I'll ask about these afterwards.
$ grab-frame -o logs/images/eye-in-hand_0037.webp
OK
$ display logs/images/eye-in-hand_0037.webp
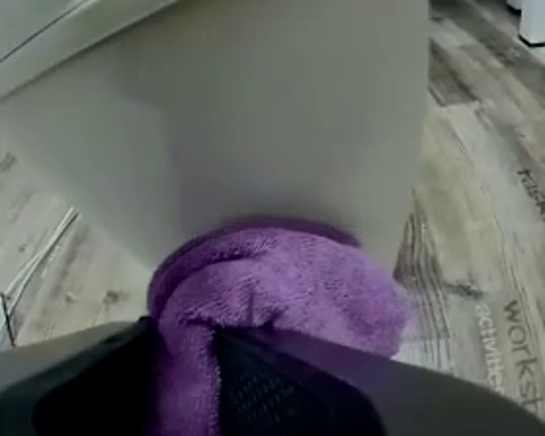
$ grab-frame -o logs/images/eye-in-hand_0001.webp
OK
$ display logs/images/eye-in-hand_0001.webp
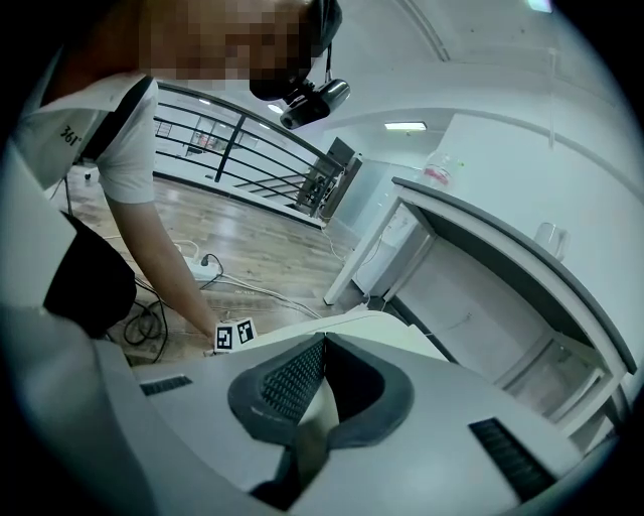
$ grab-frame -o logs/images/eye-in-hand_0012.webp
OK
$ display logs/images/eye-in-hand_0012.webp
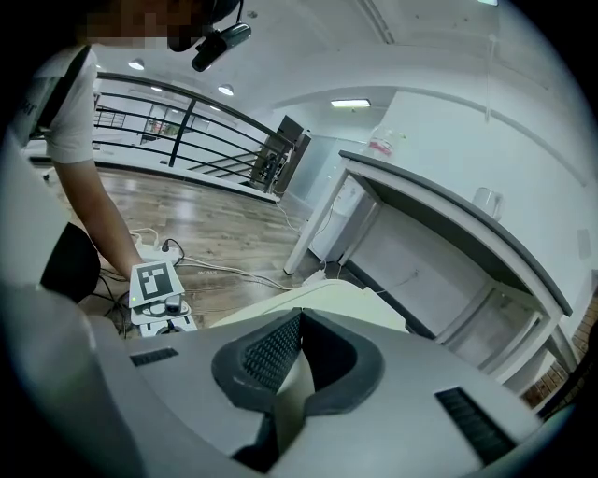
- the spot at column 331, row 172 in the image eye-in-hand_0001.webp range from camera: 215 centimeters
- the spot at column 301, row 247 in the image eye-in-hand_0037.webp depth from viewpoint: 11 centimeters
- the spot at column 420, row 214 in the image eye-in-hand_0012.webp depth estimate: 72 centimeters
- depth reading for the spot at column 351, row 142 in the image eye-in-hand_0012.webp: 343 centimeters
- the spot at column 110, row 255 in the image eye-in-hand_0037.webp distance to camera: 50 centimeters
